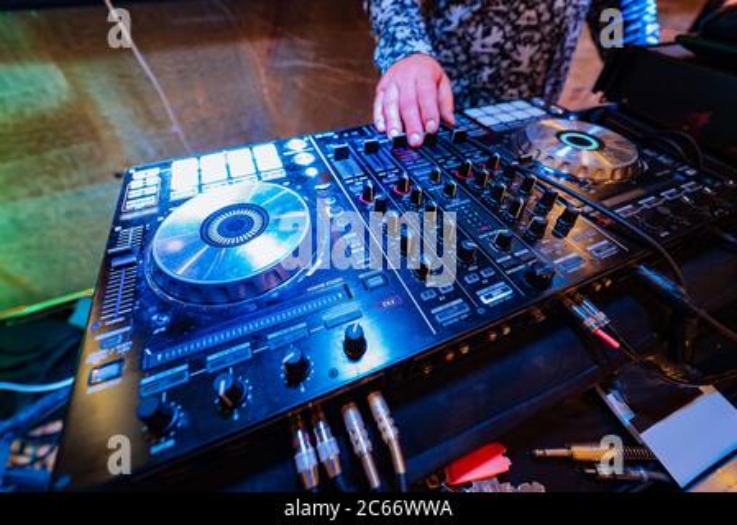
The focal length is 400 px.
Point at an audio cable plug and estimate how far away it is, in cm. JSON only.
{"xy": [595, 453], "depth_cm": 30.5}
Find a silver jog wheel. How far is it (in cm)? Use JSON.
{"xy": [230, 243], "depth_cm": 30.7}
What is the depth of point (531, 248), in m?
0.326
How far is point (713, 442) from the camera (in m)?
0.313
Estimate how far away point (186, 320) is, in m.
0.269
